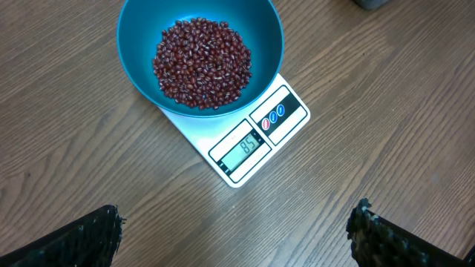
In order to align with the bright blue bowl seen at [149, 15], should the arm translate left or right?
Left.
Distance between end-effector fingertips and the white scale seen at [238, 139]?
220 millimeters.
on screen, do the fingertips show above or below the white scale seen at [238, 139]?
Below.
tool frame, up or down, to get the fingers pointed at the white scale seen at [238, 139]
Down.
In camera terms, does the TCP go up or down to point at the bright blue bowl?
Up.
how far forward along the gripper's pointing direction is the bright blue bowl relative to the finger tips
230 millimeters.
